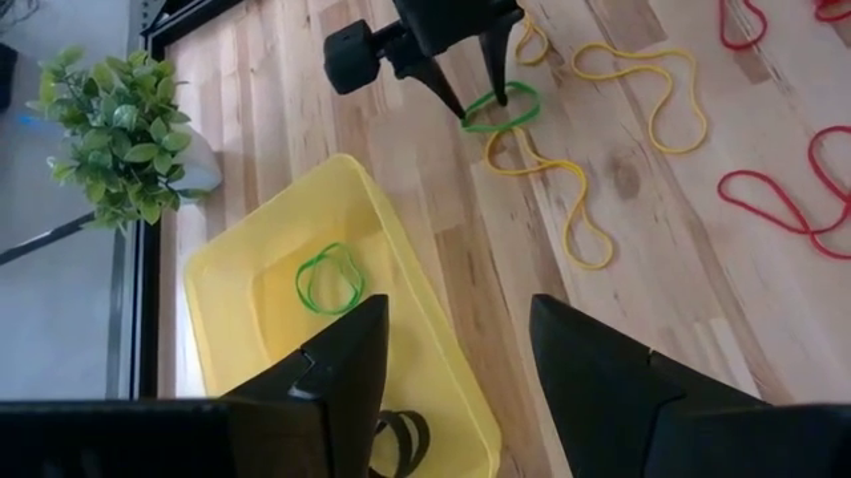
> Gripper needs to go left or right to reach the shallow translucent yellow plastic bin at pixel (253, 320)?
Left.
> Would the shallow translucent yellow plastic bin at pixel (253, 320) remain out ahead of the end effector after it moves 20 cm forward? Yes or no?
yes
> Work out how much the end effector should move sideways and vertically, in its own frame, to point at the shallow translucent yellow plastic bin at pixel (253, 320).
Left: 17.8 cm, down: 15.3 cm.
